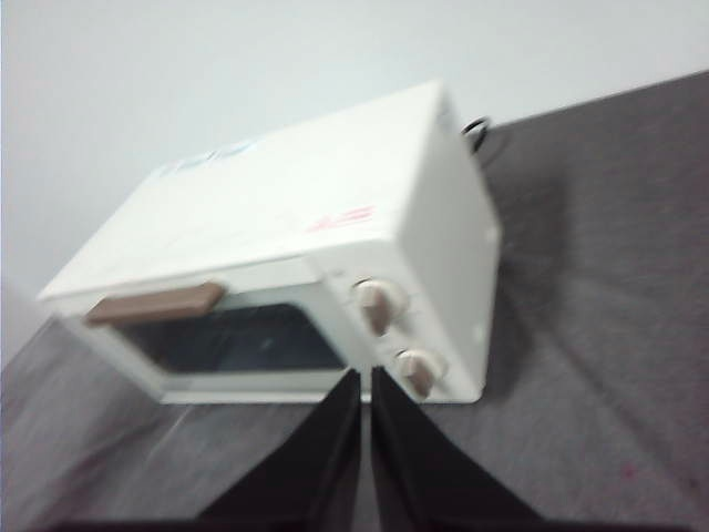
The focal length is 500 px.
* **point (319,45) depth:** 27.1 inches.
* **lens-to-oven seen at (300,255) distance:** 12.5 inches.
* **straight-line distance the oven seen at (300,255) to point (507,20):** 19.0 inches.
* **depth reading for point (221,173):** 18.6 inches.
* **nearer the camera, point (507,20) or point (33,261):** Point (507,20).
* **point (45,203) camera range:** 40.0 inches.
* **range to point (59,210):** 40.5 inches.
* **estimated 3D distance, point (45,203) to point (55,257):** 7.4 inches.
